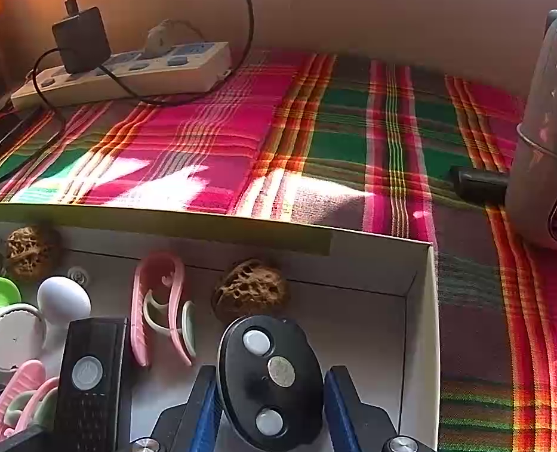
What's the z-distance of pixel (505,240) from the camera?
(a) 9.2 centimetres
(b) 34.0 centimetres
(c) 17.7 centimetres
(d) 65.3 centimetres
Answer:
(c) 17.7 centimetres
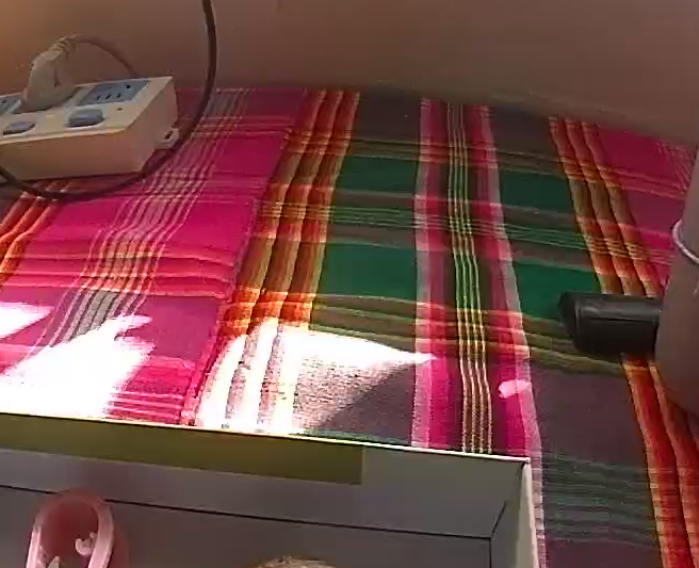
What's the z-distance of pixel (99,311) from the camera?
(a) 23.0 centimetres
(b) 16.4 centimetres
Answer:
(a) 23.0 centimetres
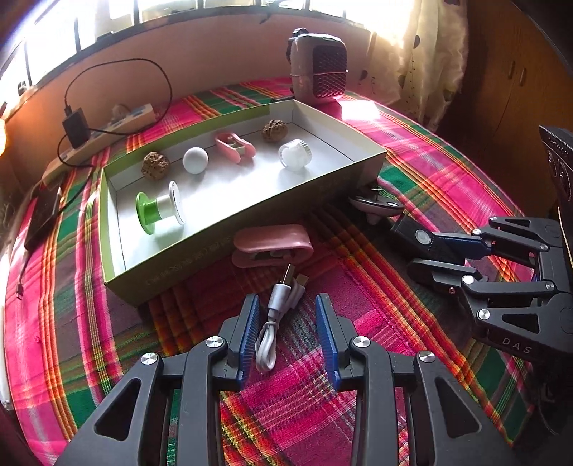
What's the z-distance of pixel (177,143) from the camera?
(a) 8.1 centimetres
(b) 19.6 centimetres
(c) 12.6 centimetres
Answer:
(b) 19.6 centimetres
